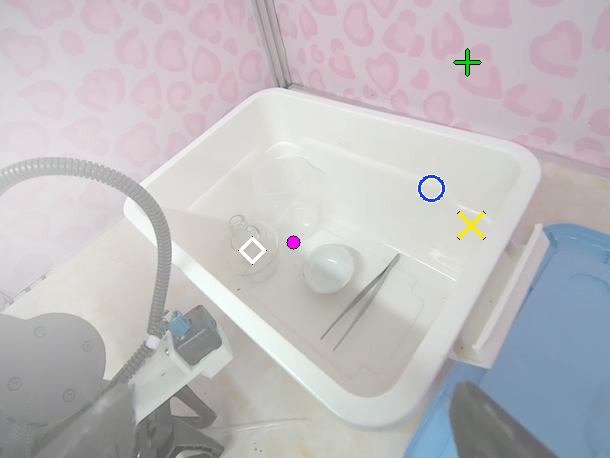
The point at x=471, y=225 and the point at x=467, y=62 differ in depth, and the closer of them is the point at x=471, y=225.
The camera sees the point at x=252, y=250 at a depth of 0.422 meters.
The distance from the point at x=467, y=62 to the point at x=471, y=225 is 0.302 meters.
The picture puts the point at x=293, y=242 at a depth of 0.475 meters.
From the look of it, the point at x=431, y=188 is 0.334 meters from the camera.
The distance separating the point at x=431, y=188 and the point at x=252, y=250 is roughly 0.224 meters.
